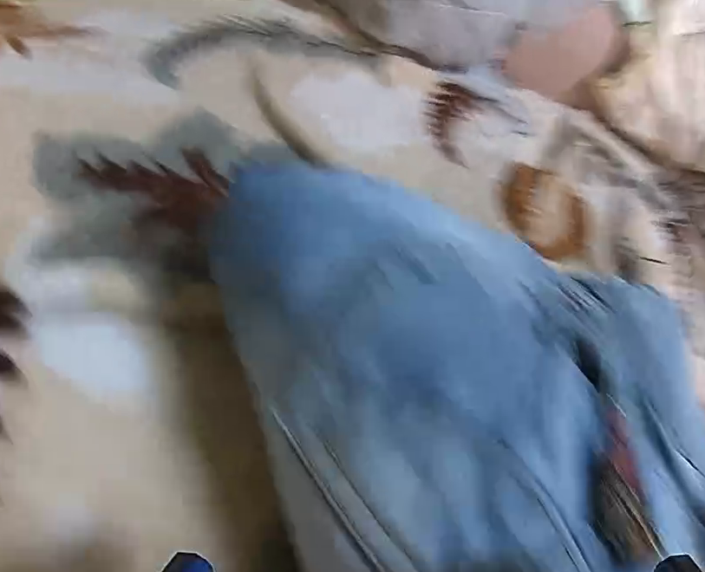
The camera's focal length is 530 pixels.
Prompt: Camera-to-point at [160, 233] range?
Response: 220 mm

Prompt: Camera-to-point at [394, 489] range?
Response: 127 mm

Prompt: Camera-to-point at [133, 354] range?
Response: 181 mm

Prompt: Camera-to-point at [228, 177] range?
Response: 261 mm

Prompt: Camera-to-point at [13, 118] range?
Response: 217 mm

Prompt: Camera-to-point at [507, 218] range?
Response: 377 mm

Prompt: What distance is the point at [415, 129] from the camera at?
Response: 385 mm

Prompt: How distant is the point at [394, 489] from the point at [133, 354]?
Response: 109 mm

